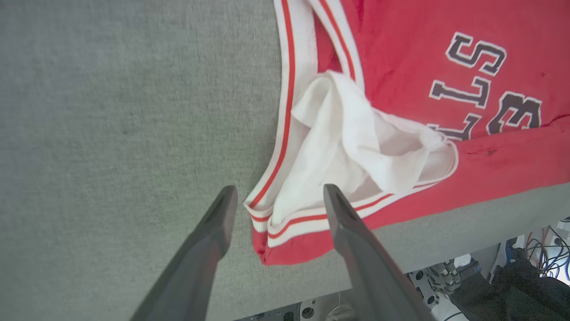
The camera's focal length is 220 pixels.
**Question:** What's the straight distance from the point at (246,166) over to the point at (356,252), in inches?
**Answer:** 3.6 in

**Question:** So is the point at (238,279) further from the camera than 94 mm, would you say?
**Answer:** yes

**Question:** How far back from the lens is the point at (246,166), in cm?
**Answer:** 14.4 cm

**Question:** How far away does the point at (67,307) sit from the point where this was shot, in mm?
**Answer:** 137 mm

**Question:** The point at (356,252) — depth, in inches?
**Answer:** 2.8 in

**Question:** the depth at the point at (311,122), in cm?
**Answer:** 12.9 cm

